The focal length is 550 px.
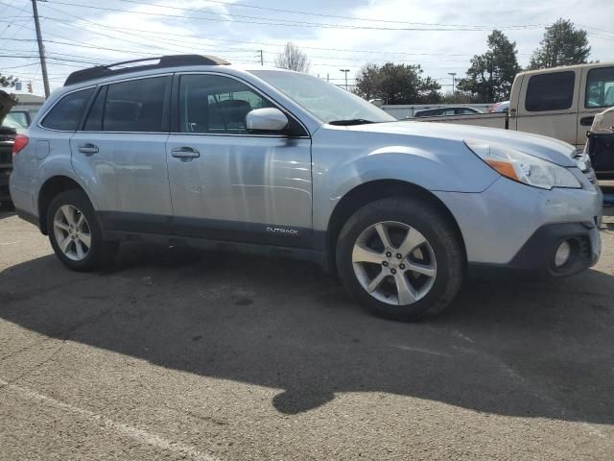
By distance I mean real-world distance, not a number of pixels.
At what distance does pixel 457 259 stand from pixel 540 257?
19.0 inches

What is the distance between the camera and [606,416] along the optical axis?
2541mm

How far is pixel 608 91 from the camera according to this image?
29.6 feet

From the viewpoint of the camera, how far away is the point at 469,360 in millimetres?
3141

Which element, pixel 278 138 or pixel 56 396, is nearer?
pixel 56 396

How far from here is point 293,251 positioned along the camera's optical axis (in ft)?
13.3

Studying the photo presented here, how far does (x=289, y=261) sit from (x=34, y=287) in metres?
2.32

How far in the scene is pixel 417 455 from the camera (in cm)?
232

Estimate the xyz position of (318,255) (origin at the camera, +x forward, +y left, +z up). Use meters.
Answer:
(3.94, -0.08, -0.18)

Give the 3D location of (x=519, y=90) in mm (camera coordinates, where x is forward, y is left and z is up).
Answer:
(9586, -3723, 2446)

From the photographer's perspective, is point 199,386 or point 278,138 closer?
point 199,386

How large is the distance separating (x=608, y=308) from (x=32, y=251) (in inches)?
232

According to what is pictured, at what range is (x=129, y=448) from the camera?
8.06ft

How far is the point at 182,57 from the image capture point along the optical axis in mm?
4555

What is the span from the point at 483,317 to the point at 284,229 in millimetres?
1526

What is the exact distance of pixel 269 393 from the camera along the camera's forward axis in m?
2.88

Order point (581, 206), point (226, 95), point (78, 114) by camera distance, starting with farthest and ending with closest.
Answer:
point (78, 114)
point (226, 95)
point (581, 206)

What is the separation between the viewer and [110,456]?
7.88 ft

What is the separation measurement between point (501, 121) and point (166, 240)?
727 centimetres

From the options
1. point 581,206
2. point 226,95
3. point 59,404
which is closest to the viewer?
point 59,404

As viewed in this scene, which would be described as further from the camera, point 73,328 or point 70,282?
point 70,282

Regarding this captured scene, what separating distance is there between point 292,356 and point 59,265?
3.39 meters

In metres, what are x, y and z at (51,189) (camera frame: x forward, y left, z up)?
(5.33, 2.49, 0.40)
